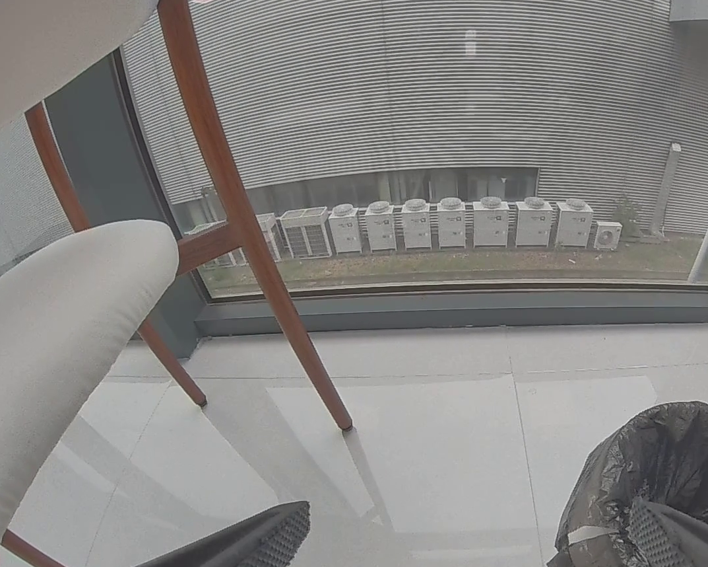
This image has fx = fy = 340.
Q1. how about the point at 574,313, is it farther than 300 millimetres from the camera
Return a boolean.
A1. true

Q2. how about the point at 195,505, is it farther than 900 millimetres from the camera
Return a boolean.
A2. false

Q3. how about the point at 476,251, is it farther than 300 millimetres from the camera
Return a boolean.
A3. true

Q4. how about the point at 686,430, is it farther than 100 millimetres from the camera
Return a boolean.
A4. true

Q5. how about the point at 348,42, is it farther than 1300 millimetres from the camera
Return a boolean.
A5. false

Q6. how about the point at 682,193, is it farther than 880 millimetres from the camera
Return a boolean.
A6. false

